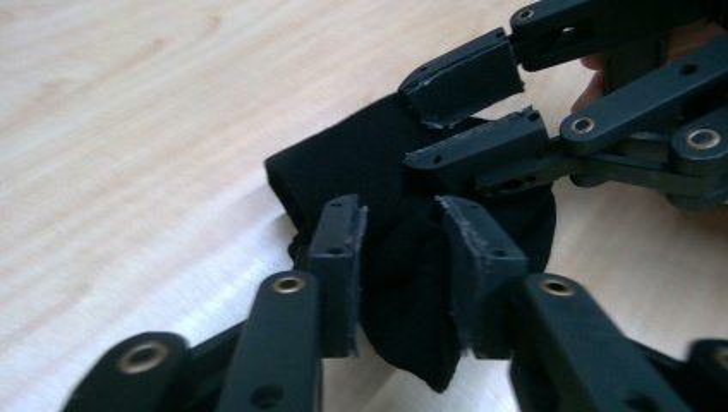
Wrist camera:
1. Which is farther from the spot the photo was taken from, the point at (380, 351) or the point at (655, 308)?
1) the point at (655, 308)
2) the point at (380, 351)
1)
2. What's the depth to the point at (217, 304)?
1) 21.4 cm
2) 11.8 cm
2)
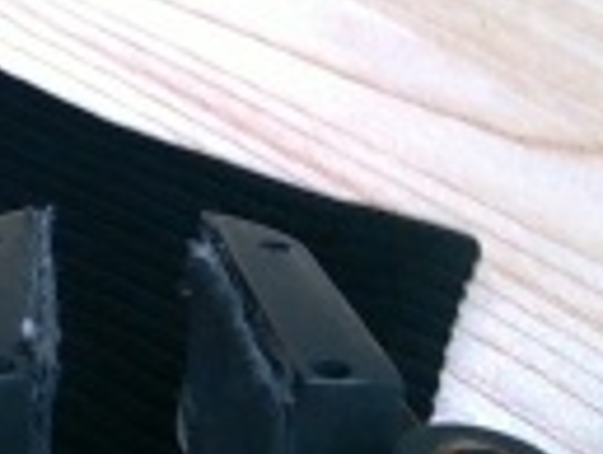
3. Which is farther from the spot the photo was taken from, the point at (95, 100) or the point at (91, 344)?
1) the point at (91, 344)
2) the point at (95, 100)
2)
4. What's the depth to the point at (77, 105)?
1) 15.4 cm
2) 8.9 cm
1)
